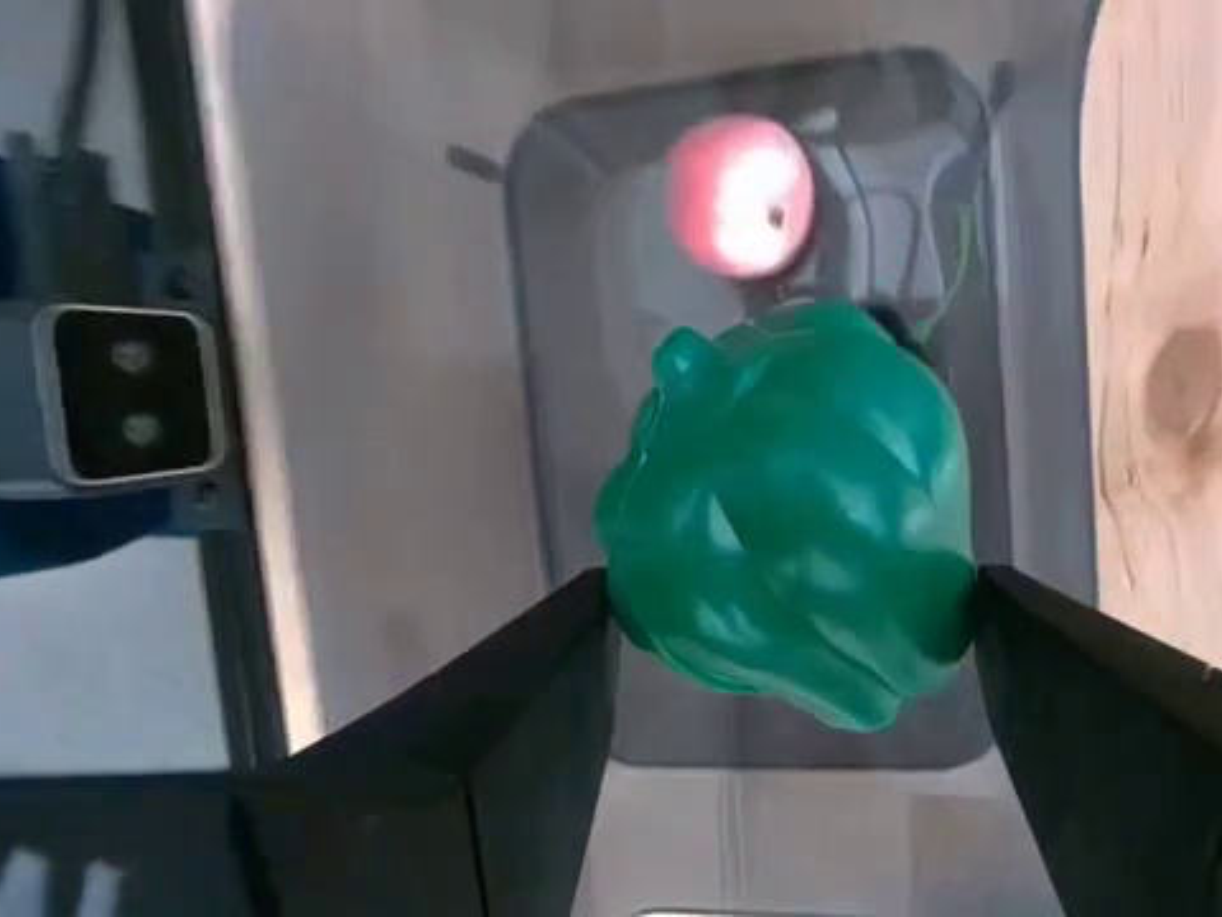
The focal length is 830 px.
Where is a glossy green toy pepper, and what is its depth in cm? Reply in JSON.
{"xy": [782, 523], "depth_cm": 8.8}
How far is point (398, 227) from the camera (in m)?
0.22
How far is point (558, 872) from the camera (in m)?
0.08
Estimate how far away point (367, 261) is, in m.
0.22
